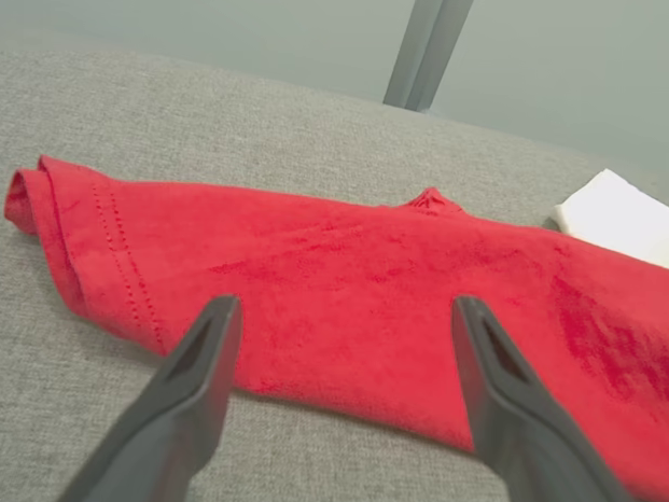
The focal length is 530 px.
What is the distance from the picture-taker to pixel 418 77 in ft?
2.217

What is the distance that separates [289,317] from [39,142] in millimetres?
145

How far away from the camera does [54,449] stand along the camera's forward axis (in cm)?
13.6

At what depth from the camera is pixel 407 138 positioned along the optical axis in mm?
331

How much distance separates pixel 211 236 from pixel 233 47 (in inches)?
20.66

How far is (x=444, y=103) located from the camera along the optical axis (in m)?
0.696

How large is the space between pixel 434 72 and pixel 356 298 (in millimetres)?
557

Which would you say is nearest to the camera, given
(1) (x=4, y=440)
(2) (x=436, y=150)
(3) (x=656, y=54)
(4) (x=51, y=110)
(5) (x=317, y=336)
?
(1) (x=4, y=440)

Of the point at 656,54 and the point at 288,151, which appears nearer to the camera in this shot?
the point at 288,151

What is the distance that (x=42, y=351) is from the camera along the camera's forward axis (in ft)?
0.511

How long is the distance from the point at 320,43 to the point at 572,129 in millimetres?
360

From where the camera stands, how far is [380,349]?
17.6cm

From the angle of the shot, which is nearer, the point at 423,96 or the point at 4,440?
the point at 4,440

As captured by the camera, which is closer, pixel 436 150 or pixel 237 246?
pixel 237 246

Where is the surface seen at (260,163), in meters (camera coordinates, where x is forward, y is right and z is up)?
(0.264, -0.037, 0.043)

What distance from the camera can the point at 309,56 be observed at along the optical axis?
0.657 m

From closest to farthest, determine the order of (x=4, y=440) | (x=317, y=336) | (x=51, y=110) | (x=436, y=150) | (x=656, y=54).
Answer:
(x=4, y=440)
(x=317, y=336)
(x=51, y=110)
(x=436, y=150)
(x=656, y=54)

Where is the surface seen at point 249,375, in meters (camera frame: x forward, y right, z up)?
(0.162, -0.027, -0.039)

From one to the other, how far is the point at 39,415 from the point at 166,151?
0.469 ft

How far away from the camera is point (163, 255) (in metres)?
0.171

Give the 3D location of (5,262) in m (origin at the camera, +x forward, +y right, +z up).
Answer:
(0.176, -0.112, -0.004)

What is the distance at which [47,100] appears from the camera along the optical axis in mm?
258

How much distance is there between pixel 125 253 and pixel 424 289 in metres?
0.103
